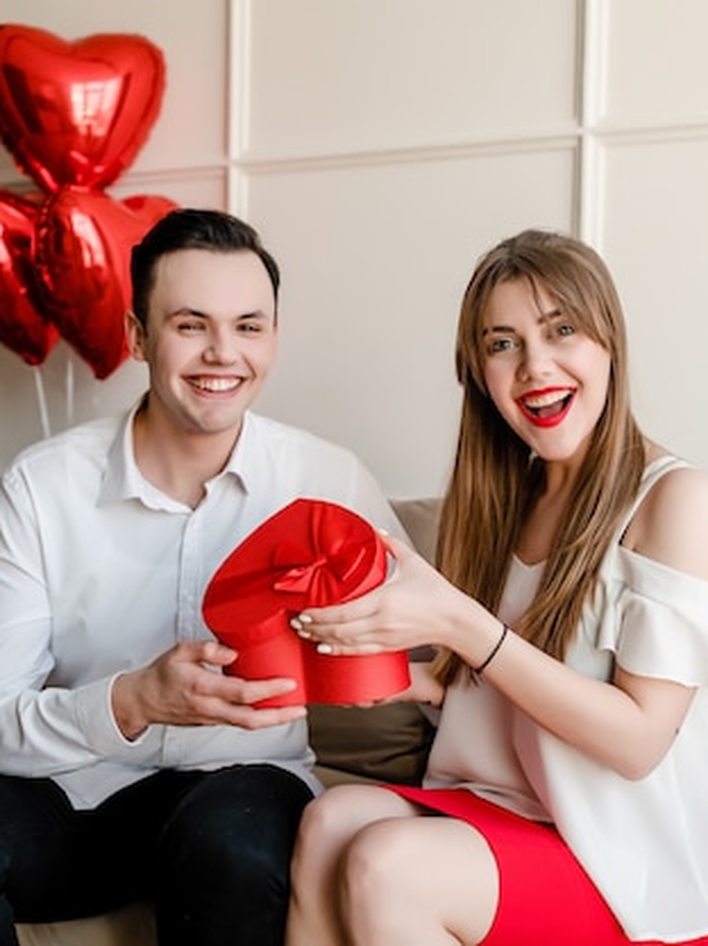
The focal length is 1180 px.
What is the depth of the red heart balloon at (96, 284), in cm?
221.7
